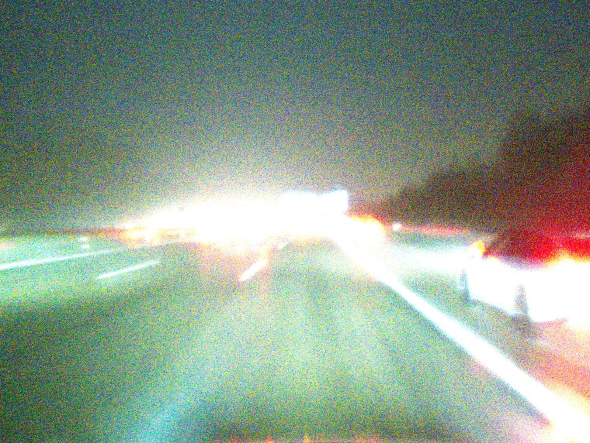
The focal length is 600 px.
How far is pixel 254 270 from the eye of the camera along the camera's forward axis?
60.7 feet

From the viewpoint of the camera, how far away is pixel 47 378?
5894 millimetres

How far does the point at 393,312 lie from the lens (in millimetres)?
9864

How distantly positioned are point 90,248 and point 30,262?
7.97 metres

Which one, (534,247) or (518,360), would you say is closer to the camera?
(518,360)

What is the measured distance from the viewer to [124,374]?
19.3 ft

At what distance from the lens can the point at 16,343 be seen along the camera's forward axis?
24.3ft

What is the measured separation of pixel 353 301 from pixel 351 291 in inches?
52.0

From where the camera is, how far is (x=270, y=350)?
701 cm

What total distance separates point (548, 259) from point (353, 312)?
3.51m

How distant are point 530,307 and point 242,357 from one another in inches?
150

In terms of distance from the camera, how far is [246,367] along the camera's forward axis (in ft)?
20.5

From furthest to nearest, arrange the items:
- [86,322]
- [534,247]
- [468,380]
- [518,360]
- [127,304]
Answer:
1. [127,304]
2. [86,322]
3. [534,247]
4. [518,360]
5. [468,380]

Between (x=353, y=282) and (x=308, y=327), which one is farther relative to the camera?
(x=353, y=282)

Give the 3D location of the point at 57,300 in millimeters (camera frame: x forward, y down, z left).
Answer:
(11087, 1377, 4331)

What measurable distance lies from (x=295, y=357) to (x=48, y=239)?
67.3ft

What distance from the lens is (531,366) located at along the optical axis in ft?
20.3

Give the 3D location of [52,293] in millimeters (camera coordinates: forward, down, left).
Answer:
(12224, 1371, 4861)

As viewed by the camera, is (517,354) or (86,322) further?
(86,322)

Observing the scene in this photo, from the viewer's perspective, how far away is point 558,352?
671cm

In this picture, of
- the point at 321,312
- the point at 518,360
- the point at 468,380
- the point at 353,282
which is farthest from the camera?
the point at 353,282

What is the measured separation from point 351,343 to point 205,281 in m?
7.22

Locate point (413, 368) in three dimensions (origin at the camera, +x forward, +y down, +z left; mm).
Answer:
(6130, 1453, -1233)
